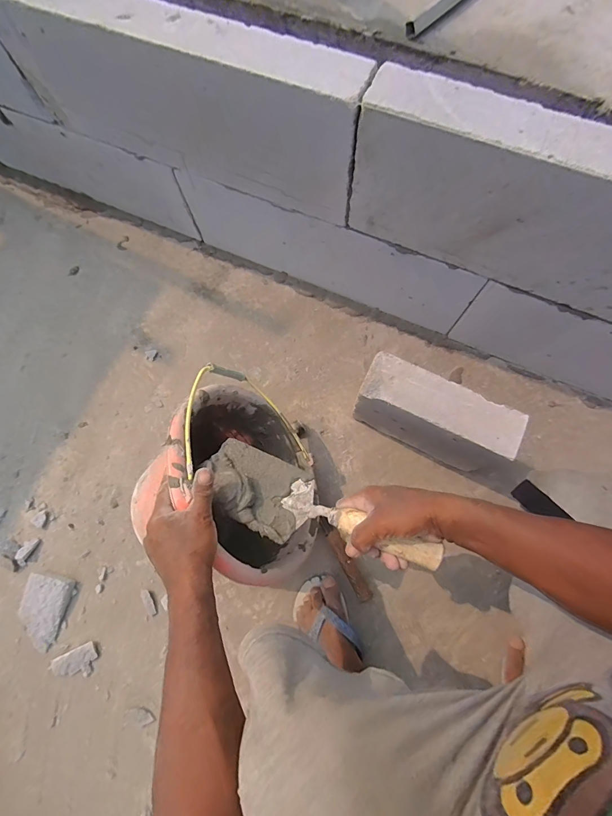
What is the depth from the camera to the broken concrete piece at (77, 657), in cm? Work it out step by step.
Opposite edges: (52, 673), (100, 651)
Real size across the line of sight ≈ 9.3 cm
Size in pixels = √((100 − 52)² + (673 − 651)²) = 53 px
Focal length ≈ 360 px
Distance from the camera = focal length × real size / size in pixels = 360 × 9.3 / 53 = 63.2 cm
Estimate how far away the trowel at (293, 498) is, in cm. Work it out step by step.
Opposite edges: (204, 465), (433, 571)
Real size across the line of sight ≈ 31.1 cm
Size in pixels = √((433 − 204)² + (571 − 465)²) = 252 px
Distance from the camera = focal length × real size / size in pixels = 360 × 31.1 / 252 = 44.4 cm
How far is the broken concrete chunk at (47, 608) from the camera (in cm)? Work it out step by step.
Opposite edges: (65, 578), (39, 652)
Real size across the line of sight ≈ 14.3 cm
Size in pixels = √((65 − 39)² + (652 − 578)²) = 78 px
Distance from the camera = focal length × real size / size in pixels = 360 × 14.3 / 78 = 66.0 cm
